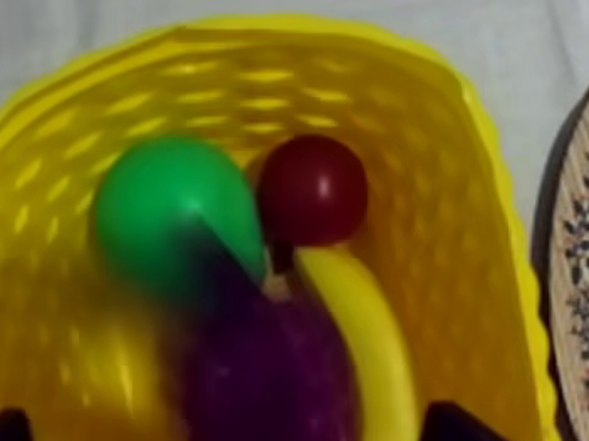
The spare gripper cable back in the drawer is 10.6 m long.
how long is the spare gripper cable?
10.6 m
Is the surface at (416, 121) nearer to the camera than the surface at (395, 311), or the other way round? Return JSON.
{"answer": "surface at (416, 121)"}
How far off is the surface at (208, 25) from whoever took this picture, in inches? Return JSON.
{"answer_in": 8.1}
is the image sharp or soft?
It's soft and blurry, especially toward the lower left.
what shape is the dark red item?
round, like a ball
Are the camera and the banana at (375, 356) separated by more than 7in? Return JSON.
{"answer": true}
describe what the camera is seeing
A yellow plastic basket on a pale cloth holds green, dark red, purple and yellow items that look like toy fruit or vegetables, with part of a patterned object at the right edge.
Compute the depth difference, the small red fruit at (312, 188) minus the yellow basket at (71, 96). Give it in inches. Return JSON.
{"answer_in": 2.0}
